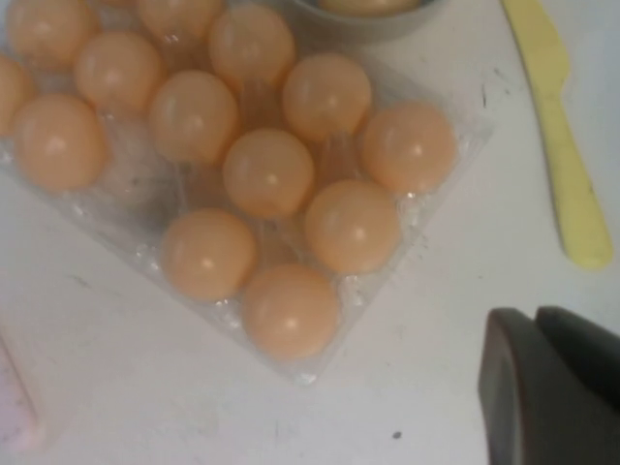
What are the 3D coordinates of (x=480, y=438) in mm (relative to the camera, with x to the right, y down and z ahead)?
(87, 98, 290)

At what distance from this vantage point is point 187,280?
26.1cm

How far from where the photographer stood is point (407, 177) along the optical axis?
0.271 meters

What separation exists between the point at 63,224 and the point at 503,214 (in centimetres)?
24.1

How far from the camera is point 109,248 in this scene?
32.3cm

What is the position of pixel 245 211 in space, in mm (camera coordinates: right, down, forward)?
(-27, -13, 274)

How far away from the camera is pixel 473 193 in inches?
12.50

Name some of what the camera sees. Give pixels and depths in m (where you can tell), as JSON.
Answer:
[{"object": "egg box", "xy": [456, 159]}, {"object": "eggs", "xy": [266, 172], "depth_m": 0.266}]

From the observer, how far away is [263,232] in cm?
27.3

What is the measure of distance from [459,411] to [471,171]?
4.97 inches

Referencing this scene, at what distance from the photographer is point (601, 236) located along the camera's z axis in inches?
11.94

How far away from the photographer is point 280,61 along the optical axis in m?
0.289

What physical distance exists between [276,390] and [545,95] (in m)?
0.217

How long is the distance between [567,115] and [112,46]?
24.1cm

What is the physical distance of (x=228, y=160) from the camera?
0.277m

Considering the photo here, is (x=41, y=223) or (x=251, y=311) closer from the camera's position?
(x=251, y=311)
